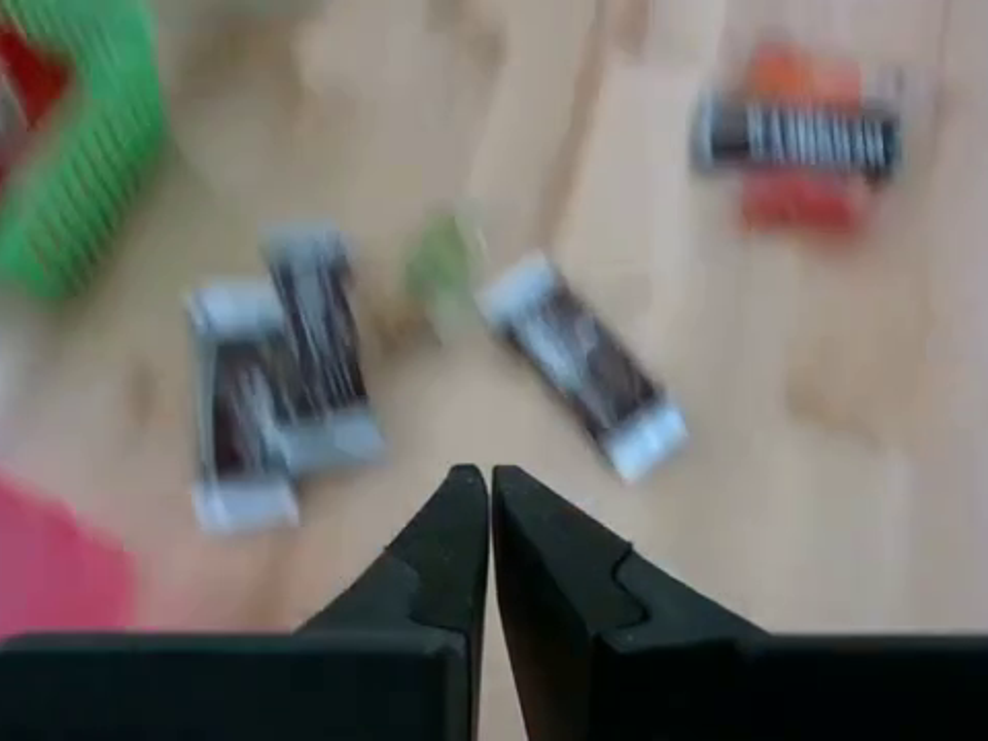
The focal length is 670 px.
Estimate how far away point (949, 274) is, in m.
0.24
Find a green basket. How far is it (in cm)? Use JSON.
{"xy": [36, 243], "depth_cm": 21.4}
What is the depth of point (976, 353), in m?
0.23
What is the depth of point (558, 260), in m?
0.25
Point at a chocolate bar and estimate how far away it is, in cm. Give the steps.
Pixel: (542, 320)
Edges: (505, 274), (663, 458)
Apparent span = √((663 - 505)² + (458 - 274)²) = 243 px
Actual span ≈ 8.6 cm
Depth = focal length × actual span / apparent span = 670 × 8.6 / 243 = 23.7 cm
